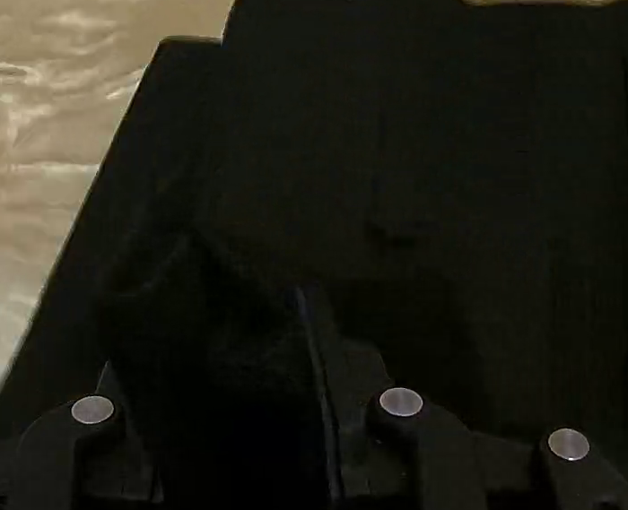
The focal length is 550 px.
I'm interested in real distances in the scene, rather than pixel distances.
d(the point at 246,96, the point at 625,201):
10.7 cm
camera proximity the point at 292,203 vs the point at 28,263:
the point at 292,203
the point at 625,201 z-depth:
12.8 cm
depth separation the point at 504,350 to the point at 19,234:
8.9 cm
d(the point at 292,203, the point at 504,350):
6.0 cm
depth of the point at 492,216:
13.0 cm
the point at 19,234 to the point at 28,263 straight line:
2.0 cm
